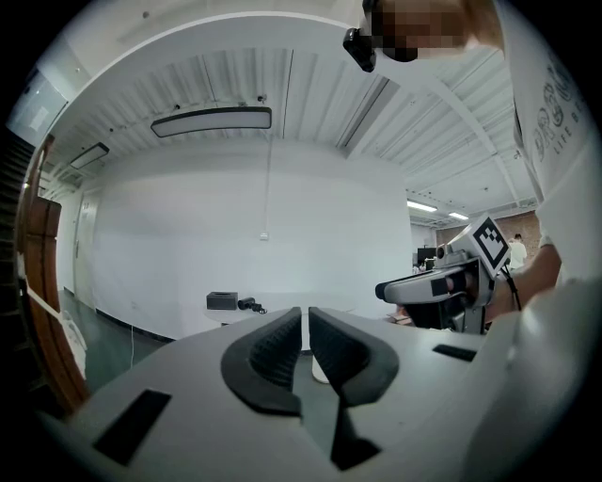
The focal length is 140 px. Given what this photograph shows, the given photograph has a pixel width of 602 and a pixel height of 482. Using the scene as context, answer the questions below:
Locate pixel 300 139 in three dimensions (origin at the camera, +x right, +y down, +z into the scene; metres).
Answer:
(0.006, -1.277, 1.606)

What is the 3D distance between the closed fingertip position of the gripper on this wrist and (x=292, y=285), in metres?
1.348

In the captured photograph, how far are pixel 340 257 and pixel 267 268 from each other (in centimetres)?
78.4

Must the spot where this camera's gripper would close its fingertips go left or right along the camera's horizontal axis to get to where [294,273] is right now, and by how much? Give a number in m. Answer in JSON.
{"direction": "left", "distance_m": 0.060}

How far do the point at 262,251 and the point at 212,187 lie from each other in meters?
0.914

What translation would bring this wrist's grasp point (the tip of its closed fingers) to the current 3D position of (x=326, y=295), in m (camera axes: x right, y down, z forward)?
(0.256, 0.500, 1.223)

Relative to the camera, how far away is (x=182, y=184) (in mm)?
1312

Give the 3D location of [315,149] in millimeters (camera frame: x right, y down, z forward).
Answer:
(197, -1144, 1624)

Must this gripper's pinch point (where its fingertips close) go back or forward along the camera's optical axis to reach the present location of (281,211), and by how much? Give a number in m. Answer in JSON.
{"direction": "forward", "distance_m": 1.350}

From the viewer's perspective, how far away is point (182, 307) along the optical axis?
1.176 metres

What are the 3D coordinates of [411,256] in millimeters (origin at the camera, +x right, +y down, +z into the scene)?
(1561, 245, 1685)

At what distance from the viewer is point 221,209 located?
1.362 m

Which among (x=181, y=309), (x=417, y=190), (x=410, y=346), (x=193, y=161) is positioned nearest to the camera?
(x=410, y=346)

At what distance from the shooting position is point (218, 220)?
1.346m

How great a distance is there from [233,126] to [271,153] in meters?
0.593

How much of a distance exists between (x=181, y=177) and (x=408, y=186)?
3.926m

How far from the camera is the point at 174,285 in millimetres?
1191

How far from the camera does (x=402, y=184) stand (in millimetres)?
1815

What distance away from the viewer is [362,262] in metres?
1.543

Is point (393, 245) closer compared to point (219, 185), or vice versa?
point (219, 185)

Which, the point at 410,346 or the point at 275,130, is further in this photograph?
the point at 275,130

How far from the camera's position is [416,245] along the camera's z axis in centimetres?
438.2

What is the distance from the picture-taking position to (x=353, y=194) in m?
1.627

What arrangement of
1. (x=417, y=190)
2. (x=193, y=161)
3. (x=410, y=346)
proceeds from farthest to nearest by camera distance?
(x=417, y=190)
(x=193, y=161)
(x=410, y=346)

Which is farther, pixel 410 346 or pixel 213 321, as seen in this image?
pixel 213 321

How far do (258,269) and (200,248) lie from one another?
2.114ft

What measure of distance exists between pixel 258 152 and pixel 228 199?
663 mm
